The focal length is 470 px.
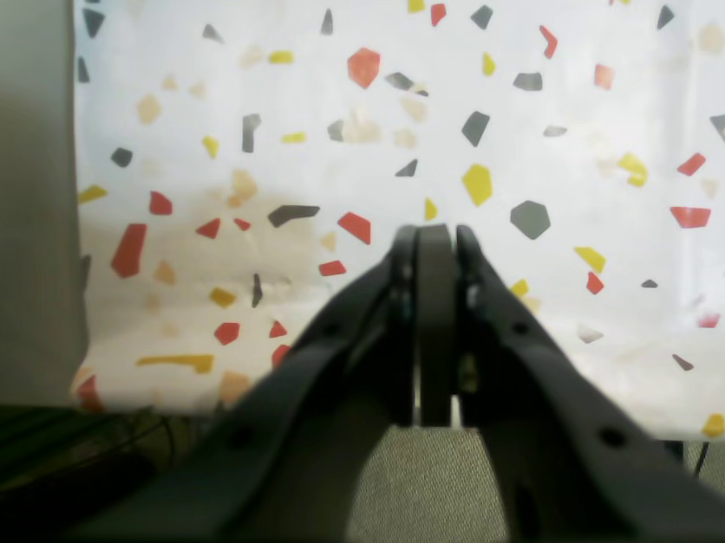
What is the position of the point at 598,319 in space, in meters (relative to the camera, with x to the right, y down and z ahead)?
(0.088, 0.018, 0.164)

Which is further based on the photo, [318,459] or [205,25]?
[205,25]

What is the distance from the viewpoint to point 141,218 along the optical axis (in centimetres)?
19.1

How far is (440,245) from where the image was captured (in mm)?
107

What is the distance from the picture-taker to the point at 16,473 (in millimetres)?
530

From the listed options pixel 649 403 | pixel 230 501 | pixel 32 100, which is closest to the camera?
pixel 230 501

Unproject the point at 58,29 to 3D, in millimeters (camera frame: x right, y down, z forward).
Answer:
(-114, -92, 199)

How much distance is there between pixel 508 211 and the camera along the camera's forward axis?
17.0 cm

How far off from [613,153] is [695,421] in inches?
3.89

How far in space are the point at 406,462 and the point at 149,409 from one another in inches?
32.85

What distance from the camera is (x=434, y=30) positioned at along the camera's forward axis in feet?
0.564

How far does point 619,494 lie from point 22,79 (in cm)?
24.3

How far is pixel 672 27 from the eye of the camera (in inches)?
6.08

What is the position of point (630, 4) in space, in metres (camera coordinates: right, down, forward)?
(0.095, -0.095, 0.157)

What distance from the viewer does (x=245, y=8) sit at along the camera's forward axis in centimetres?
18.4

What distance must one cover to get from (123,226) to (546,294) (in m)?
0.161

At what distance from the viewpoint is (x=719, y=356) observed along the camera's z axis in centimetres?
15.2

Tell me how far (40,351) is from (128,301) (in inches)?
1.91

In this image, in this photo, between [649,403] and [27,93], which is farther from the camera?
[27,93]

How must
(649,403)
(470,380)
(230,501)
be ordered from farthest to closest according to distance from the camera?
(649,403) → (470,380) → (230,501)

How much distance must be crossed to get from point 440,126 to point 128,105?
0.116m

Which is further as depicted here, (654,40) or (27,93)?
(27,93)

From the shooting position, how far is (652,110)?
15.7 cm
